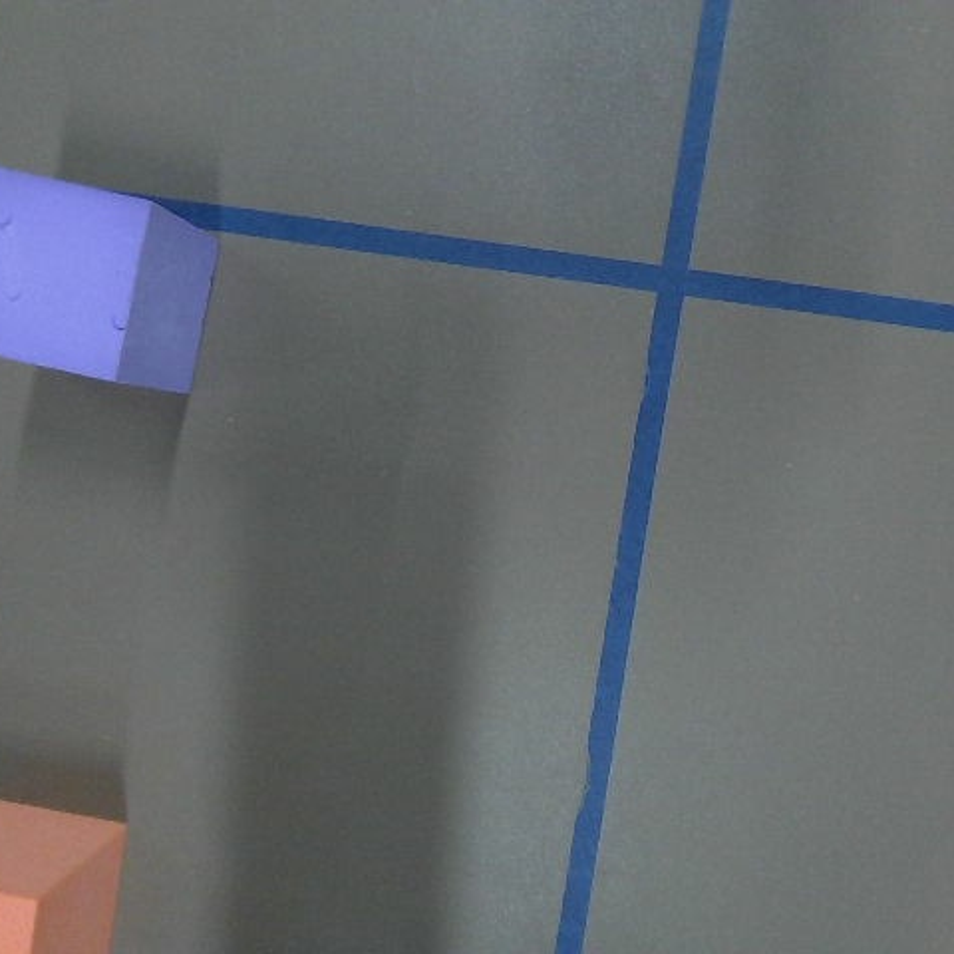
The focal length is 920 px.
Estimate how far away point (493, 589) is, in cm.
34.9
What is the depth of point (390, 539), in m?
0.351
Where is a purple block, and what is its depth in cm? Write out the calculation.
Pixel: (80, 279)
Edge pixels: (63, 368), (100, 191)
Size in pixels = sqrt((100 - 63)^2 + (368 - 191)^2) = 181 px
Actual size: about 5.8 cm
Depth = focal length * actual size / size in pixels = 920 * 5.8 / 181 = 29.5 cm
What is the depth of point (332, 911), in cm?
35.4
